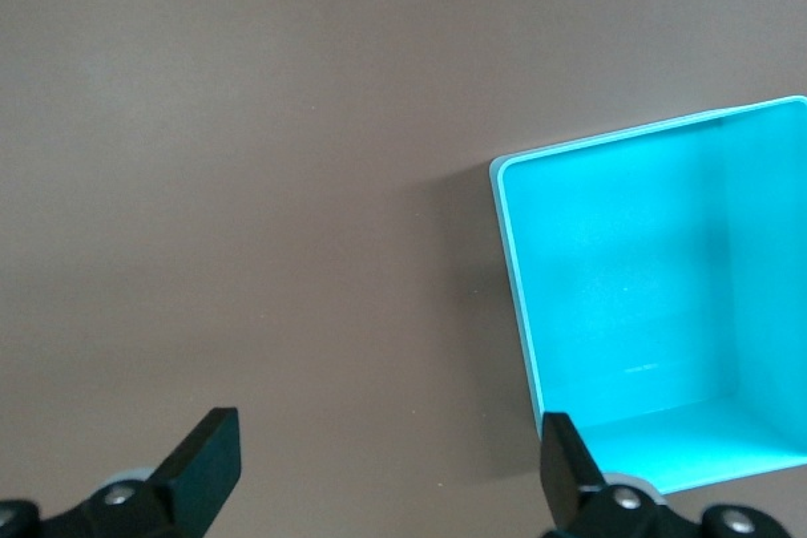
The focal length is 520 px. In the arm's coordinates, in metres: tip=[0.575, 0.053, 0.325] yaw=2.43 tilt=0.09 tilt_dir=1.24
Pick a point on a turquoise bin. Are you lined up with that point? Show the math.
Turquoise bin: pixel (660, 241)
Where the gripper would land: (401, 229)
Error right in the image ~ 0.253 m
Error up in the image ~ -0.017 m
Image right, in the arm's axes = (cos(yaw), sin(yaw)) = (cos(2.43), sin(2.43)) = (-0.757, 0.653)
Image up, in the arm's axes = (-sin(yaw), cos(yaw)) = (-0.653, -0.757)
Move = error right * image right + error up * image up = 0.253 * (-0.757, 0.653) + (-0.017) * (-0.653, -0.757) = (-0.180, 0.178) m
Goal = tip + move = (0.575, 0.053) + (-0.180, 0.178) = (0.395, 0.231) m
Length of the move = sqrt((-0.180)**2 + 0.178**2) = 0.253 m
Lined up (within 0.02 m)? 0.253 >= 0.02, so no
